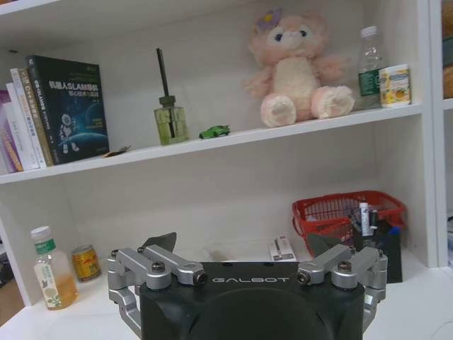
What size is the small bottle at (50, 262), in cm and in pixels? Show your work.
Physical size ≈ 20.6 cm
Edge pixels: (39, 227), (64, 307)
Apparent size = √((64 − 39)² + (307 − 227)²) = 84 px
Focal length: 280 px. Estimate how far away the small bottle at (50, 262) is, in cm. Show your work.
Depth = focal length × physical size / apparent size = 280 × 20.6 / 84 = 68.7 cm
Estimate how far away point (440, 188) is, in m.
0.552
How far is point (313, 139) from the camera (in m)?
0.781
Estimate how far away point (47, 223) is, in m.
0.801
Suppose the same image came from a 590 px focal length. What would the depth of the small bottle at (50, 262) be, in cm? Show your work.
Depth = focal length × physical size / apparent size = 590 × 20.6 / 84 = 144.7 cm
